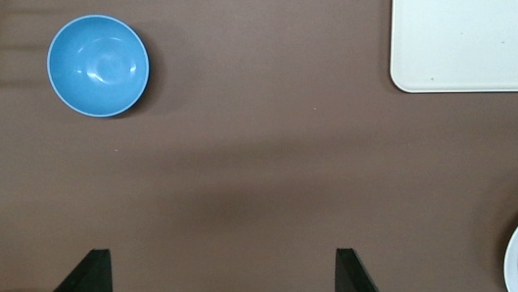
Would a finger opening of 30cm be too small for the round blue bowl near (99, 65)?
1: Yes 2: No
2
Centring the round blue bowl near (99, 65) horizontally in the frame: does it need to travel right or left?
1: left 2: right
2
